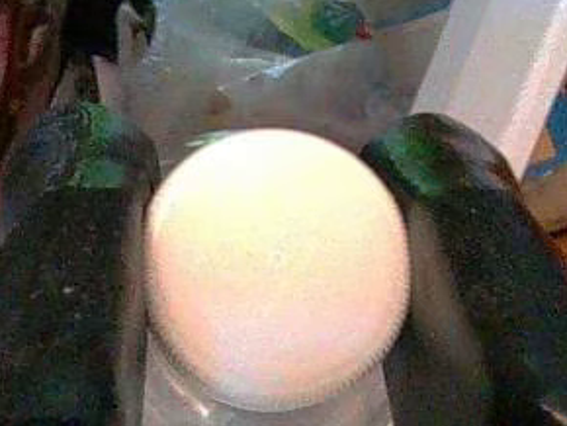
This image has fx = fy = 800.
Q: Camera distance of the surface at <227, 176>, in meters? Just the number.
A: 0.084
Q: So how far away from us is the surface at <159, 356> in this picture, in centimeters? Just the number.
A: 8.3
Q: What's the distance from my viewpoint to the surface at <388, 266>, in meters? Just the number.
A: 0.082
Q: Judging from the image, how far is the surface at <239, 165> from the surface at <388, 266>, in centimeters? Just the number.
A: 1.8
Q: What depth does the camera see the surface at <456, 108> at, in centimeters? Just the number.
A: 19.1
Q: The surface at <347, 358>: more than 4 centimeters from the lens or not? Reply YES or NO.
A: YES
